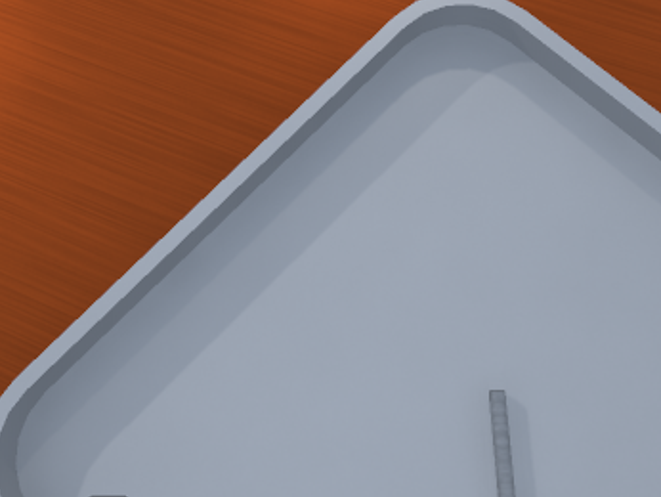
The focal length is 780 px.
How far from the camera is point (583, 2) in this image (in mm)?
183

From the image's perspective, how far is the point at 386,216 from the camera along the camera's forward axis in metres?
0.17

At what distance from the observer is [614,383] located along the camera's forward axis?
16.2cm

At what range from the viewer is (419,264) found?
170mm

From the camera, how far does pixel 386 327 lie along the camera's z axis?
0.17 meters

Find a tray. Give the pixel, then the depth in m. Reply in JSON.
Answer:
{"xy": [394, 333], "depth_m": 0.167}

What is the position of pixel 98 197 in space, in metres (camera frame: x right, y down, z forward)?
(-0.055, -0.012, 0.181)

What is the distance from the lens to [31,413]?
6.63 inches

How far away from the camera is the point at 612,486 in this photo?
0.517 ft

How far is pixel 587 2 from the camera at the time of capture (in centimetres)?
18.3
